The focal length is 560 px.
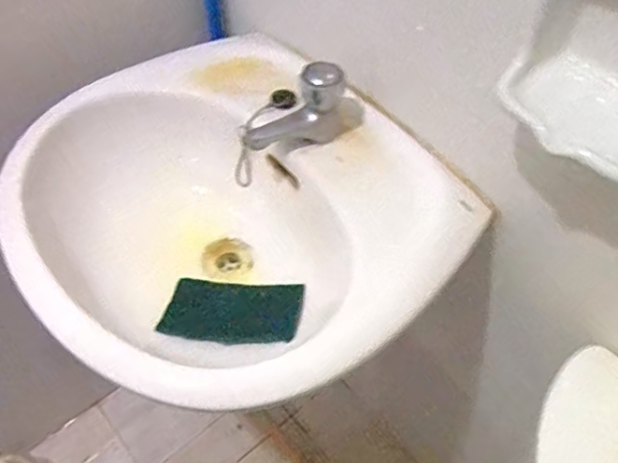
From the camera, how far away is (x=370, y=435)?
1.19 metres

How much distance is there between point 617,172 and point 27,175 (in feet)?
1.73

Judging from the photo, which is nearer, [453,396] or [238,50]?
[238,50]

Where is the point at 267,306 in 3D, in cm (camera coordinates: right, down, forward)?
(-4.4, 8.1, 60.3)

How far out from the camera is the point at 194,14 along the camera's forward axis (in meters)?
0.89

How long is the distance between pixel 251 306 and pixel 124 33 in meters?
0.49

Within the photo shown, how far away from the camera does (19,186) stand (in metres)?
0.56

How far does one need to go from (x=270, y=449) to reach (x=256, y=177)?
74.9cm

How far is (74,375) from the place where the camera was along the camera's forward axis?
1235mm

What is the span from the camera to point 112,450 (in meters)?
1.20

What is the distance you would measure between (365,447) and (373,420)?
5.8 centimetres

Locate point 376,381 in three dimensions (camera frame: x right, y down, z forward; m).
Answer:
(0.148, 0.329, 1.220)

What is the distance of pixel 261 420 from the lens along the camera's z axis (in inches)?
48.41

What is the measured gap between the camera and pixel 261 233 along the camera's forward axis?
66.4 centimetres

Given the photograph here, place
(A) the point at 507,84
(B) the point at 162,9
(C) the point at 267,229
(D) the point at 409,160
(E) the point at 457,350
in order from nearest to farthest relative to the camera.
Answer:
(A) the point at 507,84 → (D) the point at 409,160 → (C) the point at 267,229 → (B) the point at 162,9 → (E) the point at 457,350

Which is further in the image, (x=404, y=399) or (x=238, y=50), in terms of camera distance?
(x=404, y=399)

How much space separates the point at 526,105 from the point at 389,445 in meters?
0.94

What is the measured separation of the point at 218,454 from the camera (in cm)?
120.2

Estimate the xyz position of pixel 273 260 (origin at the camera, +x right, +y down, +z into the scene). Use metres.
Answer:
(-0.041, 0.034, 0.648)

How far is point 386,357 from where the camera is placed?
122.1 centimetres

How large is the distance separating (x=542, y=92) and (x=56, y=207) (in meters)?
0.47

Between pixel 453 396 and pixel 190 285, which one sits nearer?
pixel 190 285

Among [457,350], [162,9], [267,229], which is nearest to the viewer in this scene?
[267,229]
